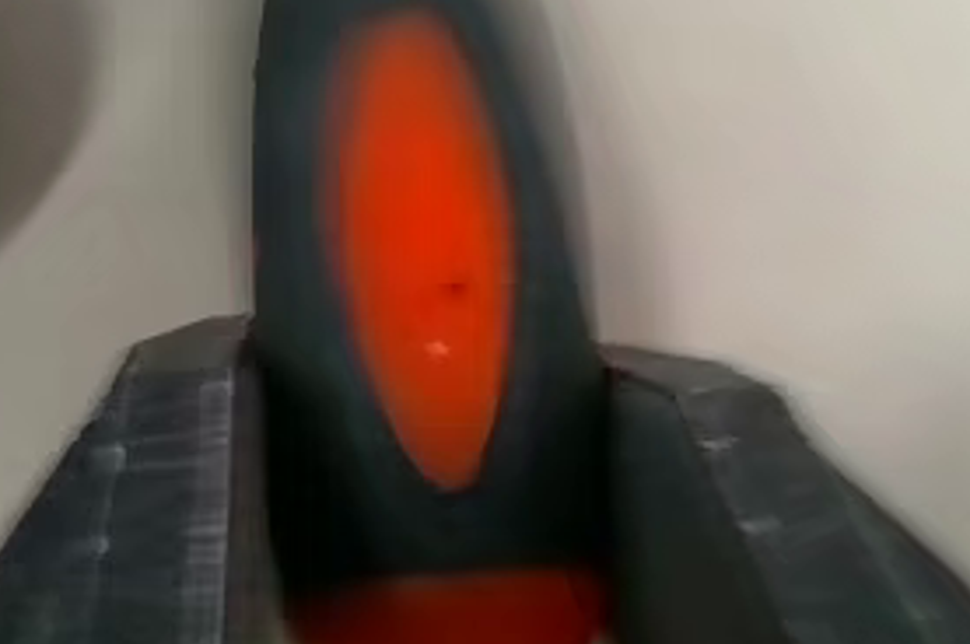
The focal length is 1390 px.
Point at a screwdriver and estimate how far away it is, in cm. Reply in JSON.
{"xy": [428, 365], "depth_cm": 9.3}
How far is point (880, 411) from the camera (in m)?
0.109
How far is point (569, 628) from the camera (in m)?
0.095
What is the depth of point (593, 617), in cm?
9.6
